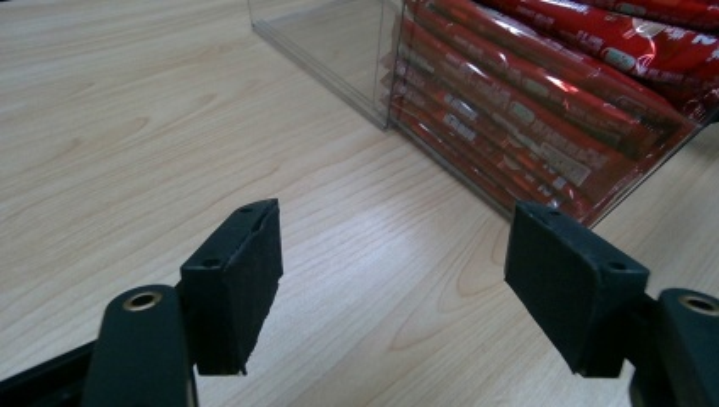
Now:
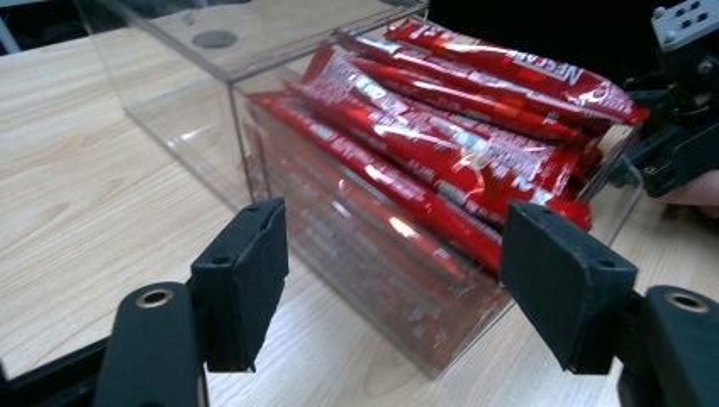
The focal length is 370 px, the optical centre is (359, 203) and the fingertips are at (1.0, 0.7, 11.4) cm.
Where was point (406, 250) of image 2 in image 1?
[564, 116]
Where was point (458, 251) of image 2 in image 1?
[628, 105]
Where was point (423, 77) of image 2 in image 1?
out of view
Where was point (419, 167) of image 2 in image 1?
[587, 37]
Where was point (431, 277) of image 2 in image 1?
[589, 136]
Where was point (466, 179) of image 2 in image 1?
[637, 45]
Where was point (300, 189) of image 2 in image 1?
[454, 70]
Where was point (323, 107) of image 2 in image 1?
out of view
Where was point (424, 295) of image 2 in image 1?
[577, 157]
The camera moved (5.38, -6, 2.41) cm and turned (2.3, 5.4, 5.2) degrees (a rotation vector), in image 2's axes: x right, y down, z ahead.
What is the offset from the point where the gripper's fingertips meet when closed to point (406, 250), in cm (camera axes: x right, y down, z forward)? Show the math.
In image 1: (564, 116)
Lens distortion: small
Without the rotation = (564, 116) rotated by (-2.3, -5.4, -5.2) degrees = (512, 119)
Shift in y = 119 − 250 = -131 px
Pixels from centre = 119 − 203 = -84 px
Depth = (focal length × move down − pixels from centre × move ahead) ÷ shift = (370 × (-6) − (-84) × 2.41) ÷ (-131) = (-2220 − (-202.44)) ÷ (-131) = -2017.56 ÷ (-131) = 15.4 cm
Right of the camera = (x − centre x) × depth ÷ focal length = (406 − 359) × 15.4 ÷ 370 = 2.0 cm
Down from the camera = (y − centre y) × depth ÷ focal length = (250 − 203) × 15.4 ÷ 370 = 2.0 cm
Offset = (right, down, depth) − fingertips = (2.0, 2.0, 15.4) − (1.0, 0.7, 11.4) = (1.0, 1.3, 4.0) cm
If I closed now, would that point be between the fingertips? no
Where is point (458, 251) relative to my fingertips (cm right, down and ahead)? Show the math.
In image 1: (628, 105)
Lens distortion: small
Without the rotation = (628, 105) rotated by (-2.3, -5.4, -5.2) degrees = (567, 105)
Shift in y = 105 − 251 = -146 px
Pixels from centre = 105 − 203 = -98 px
Depth = (focal length × move down − pixels from centre × move ahead) ÷ shift = (370 × (-6) − (-98) × 2.41) ÷ (-146) = (-2220 − (-236.18)) ÷ (-146) = -1983.82 ÷ (-146) = 13.6 cm
Right of the camera = (x − centre x) × depth ÷ focal length = (458 − 359) × 13.6 ÷ 370 = 3.6 cm
Down from the camera = (y − centre y) × depth ÷ focal length = (251 − 203) × 13.6 ÷ 370 = 1.8 cm
Offset = (right, down, depth) − fingertips = (3.6, 1.8, 13.6) − (1.0, 0.7, 11.4) = (2.6, 1.1, 2.2) cm
If I closed now, would that point be between the fingertips? no
